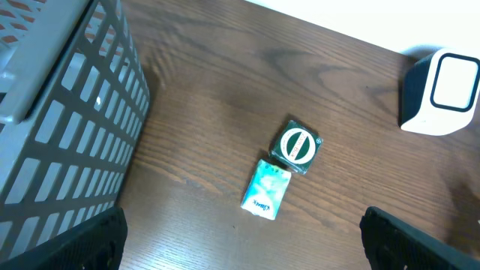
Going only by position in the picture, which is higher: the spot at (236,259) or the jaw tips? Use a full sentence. The jaw tips are higher in the picture.
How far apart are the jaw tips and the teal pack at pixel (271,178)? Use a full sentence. The separation between the fingertips and the teal pack at pixel (271,178) measures 26.5 cm.
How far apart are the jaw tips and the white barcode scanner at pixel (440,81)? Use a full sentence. The separation between the fingertips and the white barcode scanner at pixel (440,81) measures 42.8 cm.
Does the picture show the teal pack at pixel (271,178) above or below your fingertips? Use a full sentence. In the picture, the teal pack at pixel (271,178) is above the fingertips.
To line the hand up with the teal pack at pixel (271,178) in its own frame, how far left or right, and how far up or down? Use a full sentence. In the end effector's frame, pointing the fingers straight at the teal pack at pixel (271,178) calls for a shift of 4.3 cm right and 14.1 cm down.
